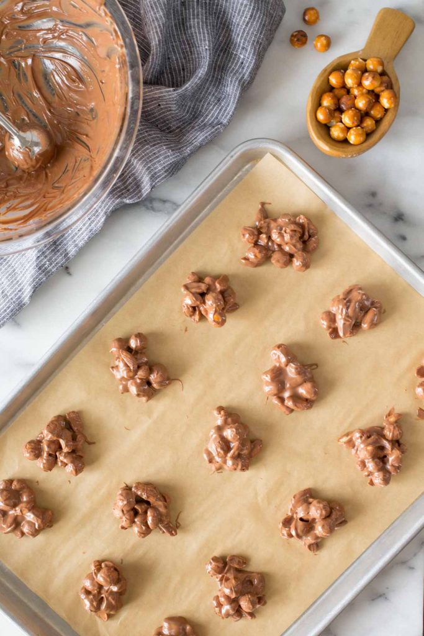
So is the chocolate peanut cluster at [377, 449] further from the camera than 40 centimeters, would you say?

Yep

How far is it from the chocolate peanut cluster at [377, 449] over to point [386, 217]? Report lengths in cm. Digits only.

16.5

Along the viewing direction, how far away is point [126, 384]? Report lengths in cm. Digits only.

68.1

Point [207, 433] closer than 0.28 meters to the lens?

Nope

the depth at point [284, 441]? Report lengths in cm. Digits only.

68.4

